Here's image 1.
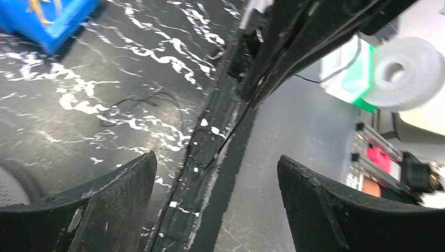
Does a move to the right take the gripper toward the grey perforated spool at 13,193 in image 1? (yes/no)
no
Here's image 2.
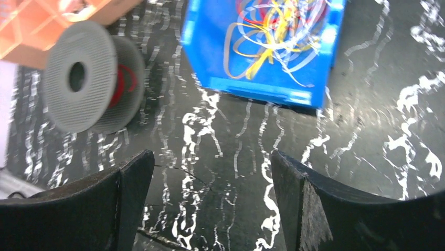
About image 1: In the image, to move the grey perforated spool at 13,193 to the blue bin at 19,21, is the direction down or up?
up
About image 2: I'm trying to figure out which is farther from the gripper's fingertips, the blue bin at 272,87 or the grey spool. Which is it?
the grey spool
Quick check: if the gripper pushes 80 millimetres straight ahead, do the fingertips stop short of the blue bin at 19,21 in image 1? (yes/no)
yes
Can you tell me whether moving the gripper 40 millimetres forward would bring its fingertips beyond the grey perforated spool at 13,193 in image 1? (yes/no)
yes
